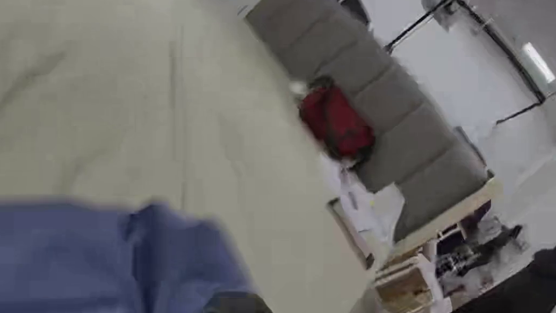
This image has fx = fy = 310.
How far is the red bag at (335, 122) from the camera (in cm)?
93.7
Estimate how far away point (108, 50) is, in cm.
34.3
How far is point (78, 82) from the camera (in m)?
0.272
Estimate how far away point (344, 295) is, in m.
0.409
